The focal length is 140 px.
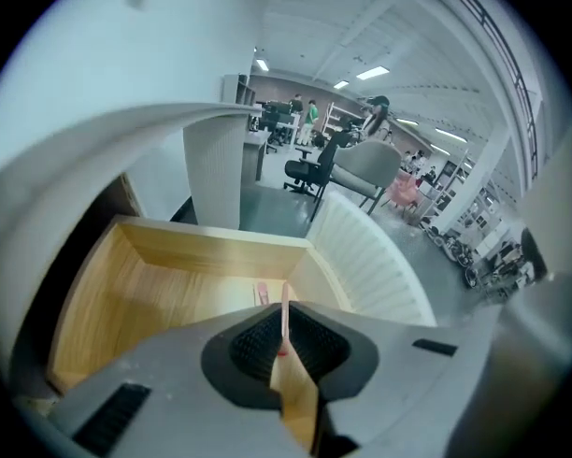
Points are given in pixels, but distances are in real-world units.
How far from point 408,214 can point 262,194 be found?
11.430 ft

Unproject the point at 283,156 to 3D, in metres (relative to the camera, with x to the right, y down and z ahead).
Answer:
(-0.054, -1.799, 3.295)

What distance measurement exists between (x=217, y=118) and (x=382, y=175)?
948 millimetres

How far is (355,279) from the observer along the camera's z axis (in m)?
0.132

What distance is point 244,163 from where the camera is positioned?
1356mm

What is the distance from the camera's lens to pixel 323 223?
166 mm

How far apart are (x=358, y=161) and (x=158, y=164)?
118.7 cm

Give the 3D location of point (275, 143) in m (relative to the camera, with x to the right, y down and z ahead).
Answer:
(-0.322, -2.633, 3.972)

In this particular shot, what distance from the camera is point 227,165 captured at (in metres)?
0.595

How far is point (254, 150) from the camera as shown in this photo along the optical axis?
1.276m

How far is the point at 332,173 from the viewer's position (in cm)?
104.3

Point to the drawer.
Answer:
(210,250)

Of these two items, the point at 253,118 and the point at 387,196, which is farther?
the point at 387,196

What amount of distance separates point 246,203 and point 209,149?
0.758 metres

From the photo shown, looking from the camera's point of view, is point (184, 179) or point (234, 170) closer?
point (234, 170)

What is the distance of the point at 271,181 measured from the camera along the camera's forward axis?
7.001 ft

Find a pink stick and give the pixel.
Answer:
[263,293]

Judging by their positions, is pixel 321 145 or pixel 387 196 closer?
pixel 387 196

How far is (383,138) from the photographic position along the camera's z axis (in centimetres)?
123.7
